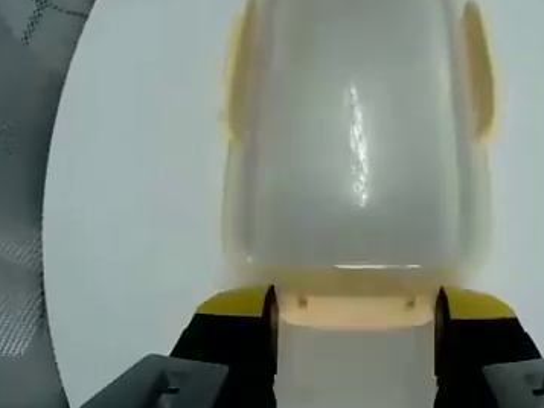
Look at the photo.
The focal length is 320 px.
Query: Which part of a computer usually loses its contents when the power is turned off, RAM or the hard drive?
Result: RAM
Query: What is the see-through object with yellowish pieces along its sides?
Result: It looks like a translucent plastic container with yellowish side clips.
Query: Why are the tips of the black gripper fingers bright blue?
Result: They aren't blue; they're yellow.
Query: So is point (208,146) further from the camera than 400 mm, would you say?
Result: no
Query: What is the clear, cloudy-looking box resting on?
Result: A white surface with a curved edge
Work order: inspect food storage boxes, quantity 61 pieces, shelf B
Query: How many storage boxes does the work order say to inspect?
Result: 61 pieces
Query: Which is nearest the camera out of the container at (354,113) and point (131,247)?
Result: Should be the container at (354,113).
